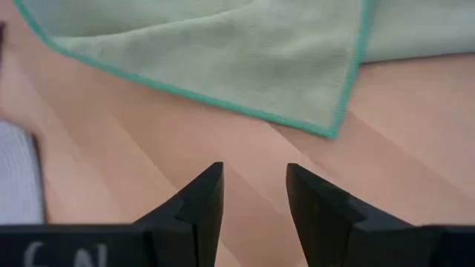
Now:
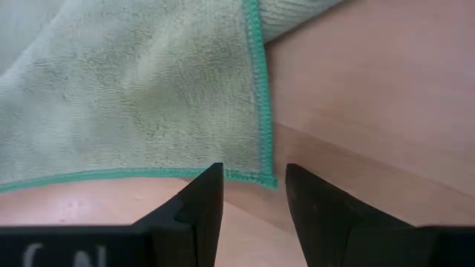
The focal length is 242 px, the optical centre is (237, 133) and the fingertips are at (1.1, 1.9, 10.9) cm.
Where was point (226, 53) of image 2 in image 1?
[338, 58]
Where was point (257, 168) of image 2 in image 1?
[326, 127]
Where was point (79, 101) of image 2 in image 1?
[232, 51]
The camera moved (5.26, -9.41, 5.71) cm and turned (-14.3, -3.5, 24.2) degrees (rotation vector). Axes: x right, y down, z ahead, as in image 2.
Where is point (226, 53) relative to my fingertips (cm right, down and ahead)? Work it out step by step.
Match in image 1: (338, 58)
Lens distortion: small
Corrected for the turn = (338, 58) rotated by (14.3, 3.5, -24.2) degrees = (311, -64)
Shift in y = -64 - 53 = -117 px
Pixels from centre = -64 - 133 = -197 px
Depth = (focal length * move down - pixels from centre * move ahead) / shift = (242 * (-9.41) - (-197) * 5.71) / (-117) = (-2277.22 - (-1124.87)) / (-117) = -1152.35 / (-117) = 9.8 cm
Right of the camera = (x - centre x) * depth / focal length = (226 - 237) * 9.8 / 242 = -0.4 cm
Down from the camera = (y - centre y) * depth / focal length = (53 - 133) * 9.8 / 242 = -3.2 cm
From the fingertips = (right, down, depth) - fingertips = (-0.4, -3.2, 9.8) - (1.1, 1.9, 10.9) = (-1.5, -5.1, -1.1) cm
Between the fingers? no
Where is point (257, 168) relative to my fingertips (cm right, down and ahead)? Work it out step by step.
Match in image 1: (326, 127)
Lens distortion: small
Corrected for the turn = (326, 127) rotated by (14.3, 3.5, -24.2) degrees = (324, 23)
Shift in y = 23 - 168 = -145 px
Pixels from centre = 23 - 133 = -110 px
Depth = (focal length * move down - pixels from centre * move ahead) / shift = (242 * (-9.41) - (-110) * 5.71) / (-145) = (-2277.22 - (-628.1)) / (-145) = -1649.12 / (-145) = 11.4 cm
Right of the camera = (x - centre x) * depth / focal length = (257 - 237) * 11.4 / 242 = 0.9 cm
Down from the camera = (y - centre y) * depth / focal length = (168 - 133) * 11.4 / 242 = 1.6 cm
From the fingertips = (right, down, depth) - fingertips = (0.9, 1.6, 11.4) - (1.1, 1.9, 10.9) = (-0.2, -0.3, 0.5) cm
Between the fingers? maybe
